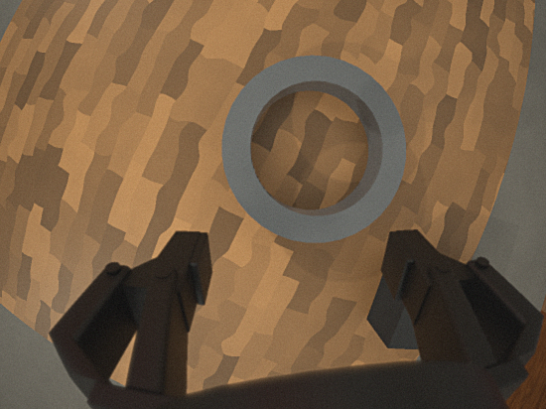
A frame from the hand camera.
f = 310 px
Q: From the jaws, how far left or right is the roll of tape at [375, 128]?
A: right: 2.1 inches
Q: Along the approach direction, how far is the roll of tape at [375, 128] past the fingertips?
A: 3.4 inches
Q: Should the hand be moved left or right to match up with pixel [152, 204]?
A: left
